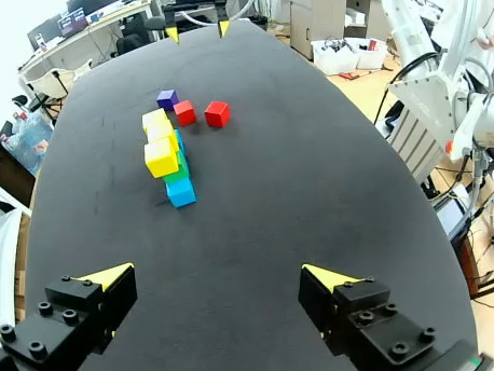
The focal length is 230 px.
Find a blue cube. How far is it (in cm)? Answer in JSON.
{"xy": [180, 191], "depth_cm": 28.6}
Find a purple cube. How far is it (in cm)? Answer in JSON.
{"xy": [166, 99], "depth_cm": 40.6}
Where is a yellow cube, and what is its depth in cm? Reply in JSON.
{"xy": [159, 155], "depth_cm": 24.4}
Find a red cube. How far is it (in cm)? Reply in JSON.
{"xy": [217, 114], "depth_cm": 35.8}
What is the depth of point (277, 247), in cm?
25.8
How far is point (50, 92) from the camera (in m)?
1.520
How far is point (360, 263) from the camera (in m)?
0.225
